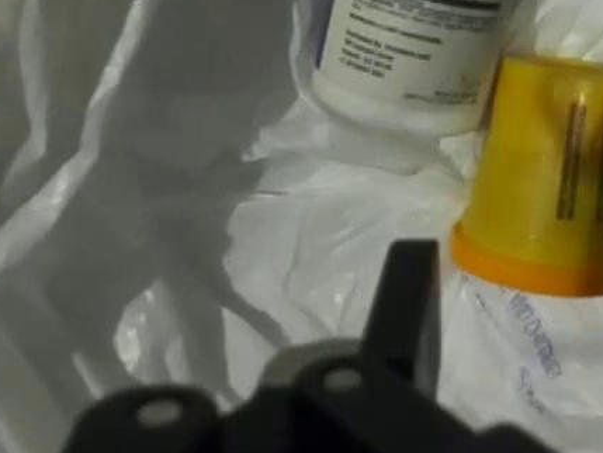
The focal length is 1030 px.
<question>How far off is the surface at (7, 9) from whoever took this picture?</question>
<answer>Depth: 21.7 cm.</answer>
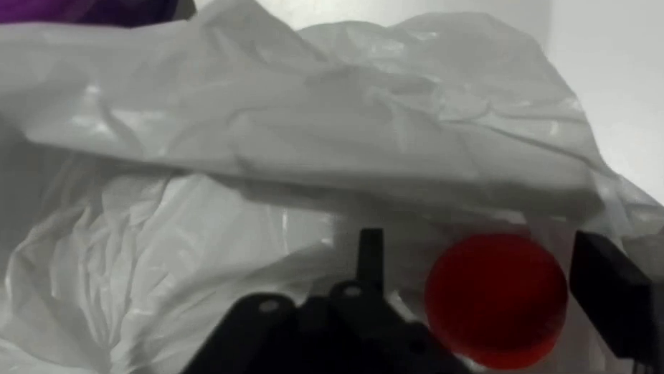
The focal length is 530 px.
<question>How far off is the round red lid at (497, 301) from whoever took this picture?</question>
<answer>Depth: 15.4 cm.</answer>
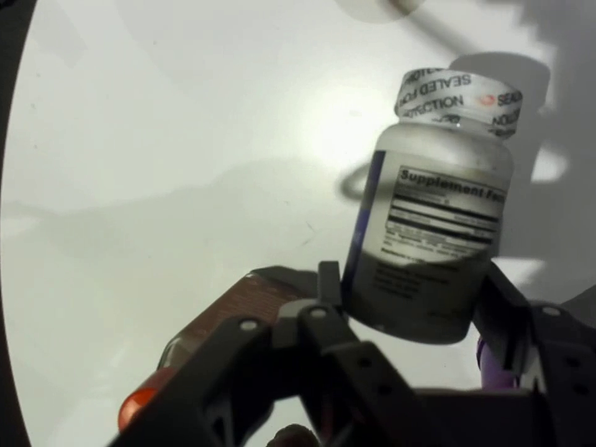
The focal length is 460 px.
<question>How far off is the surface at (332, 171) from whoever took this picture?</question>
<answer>Depth: 23.2 cm.</answer>
